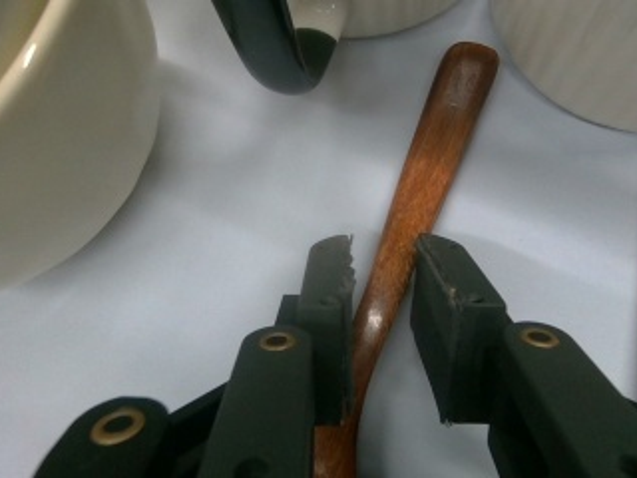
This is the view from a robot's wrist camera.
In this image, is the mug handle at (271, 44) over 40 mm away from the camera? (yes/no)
yes
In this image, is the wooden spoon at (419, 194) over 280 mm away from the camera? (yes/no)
no
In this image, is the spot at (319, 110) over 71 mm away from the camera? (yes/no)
yes
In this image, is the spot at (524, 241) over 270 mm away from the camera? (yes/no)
no
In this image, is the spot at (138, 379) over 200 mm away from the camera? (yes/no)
no
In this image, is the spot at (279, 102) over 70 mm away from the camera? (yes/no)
yes
